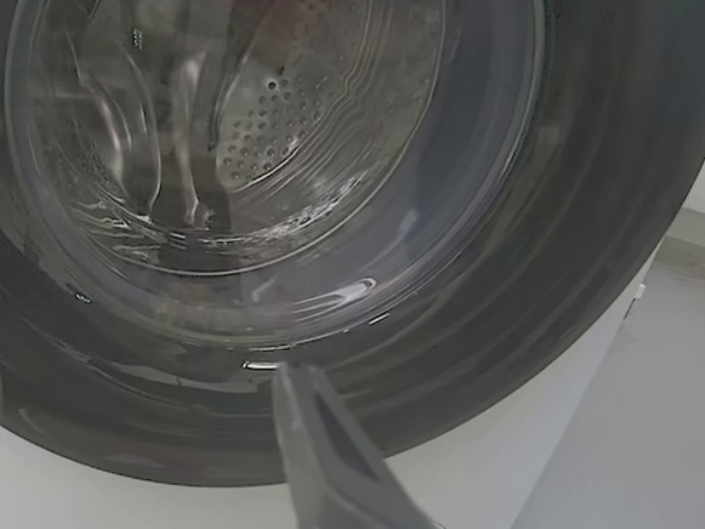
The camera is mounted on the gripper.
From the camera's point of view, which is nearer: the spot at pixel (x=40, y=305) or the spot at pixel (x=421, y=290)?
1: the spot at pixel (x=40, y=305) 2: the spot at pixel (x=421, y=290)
1
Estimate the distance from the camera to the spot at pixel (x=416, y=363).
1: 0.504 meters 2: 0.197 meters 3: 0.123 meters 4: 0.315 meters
1
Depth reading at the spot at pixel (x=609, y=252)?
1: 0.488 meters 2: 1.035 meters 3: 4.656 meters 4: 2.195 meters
1
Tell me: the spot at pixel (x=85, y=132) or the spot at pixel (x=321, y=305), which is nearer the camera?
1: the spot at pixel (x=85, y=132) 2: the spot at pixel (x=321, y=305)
1
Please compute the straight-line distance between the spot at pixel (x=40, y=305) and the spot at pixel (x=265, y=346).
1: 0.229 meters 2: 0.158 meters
2
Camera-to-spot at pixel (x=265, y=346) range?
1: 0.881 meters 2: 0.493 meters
2
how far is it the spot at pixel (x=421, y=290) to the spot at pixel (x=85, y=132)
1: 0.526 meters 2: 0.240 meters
2
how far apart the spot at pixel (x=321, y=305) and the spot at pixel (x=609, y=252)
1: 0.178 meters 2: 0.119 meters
1
